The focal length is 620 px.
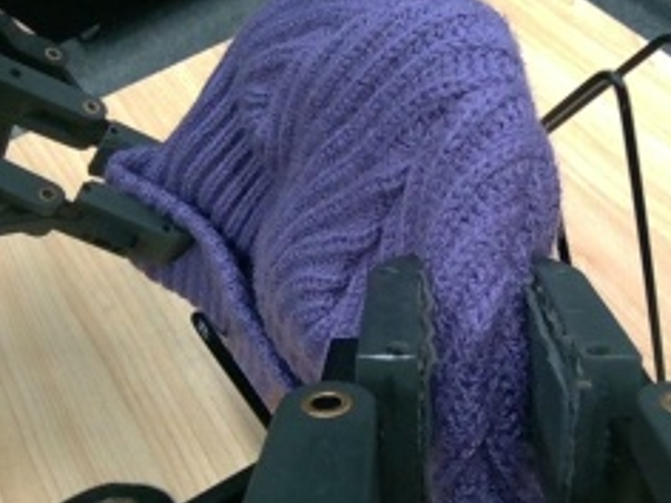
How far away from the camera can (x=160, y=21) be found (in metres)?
1.511

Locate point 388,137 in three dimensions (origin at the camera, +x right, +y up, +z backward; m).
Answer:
(0.011, 0.022, -0.123)

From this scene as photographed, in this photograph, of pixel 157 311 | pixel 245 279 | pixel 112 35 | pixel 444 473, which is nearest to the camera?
pixel 444 473

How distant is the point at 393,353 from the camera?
7.6 cm

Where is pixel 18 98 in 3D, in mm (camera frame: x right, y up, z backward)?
(-100, 49, -215)

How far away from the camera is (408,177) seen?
0.117 meters

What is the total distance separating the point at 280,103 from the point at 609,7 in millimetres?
1455

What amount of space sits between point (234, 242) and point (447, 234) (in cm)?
11.8

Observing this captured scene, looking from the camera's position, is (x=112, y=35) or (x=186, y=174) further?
(x=112, y=35)

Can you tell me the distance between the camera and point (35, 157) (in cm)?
43.8

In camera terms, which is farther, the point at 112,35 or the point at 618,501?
the point at 112,35

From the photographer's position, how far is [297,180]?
6.08 inches

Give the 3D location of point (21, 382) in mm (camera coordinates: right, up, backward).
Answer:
(-162, -69, -346)

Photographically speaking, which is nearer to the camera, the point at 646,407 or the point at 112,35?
the point at 646,407

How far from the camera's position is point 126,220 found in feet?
0.694

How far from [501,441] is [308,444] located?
0.127 ft

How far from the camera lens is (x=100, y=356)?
0.347 metres

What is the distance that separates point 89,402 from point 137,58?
1.255 metres

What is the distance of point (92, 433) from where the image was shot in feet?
1.059

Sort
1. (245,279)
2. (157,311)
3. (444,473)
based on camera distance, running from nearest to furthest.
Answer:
(444,473) → (245,279) → (157,311)

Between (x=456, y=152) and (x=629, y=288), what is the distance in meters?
0.253

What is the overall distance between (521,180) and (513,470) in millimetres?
48

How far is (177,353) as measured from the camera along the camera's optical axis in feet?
1.115
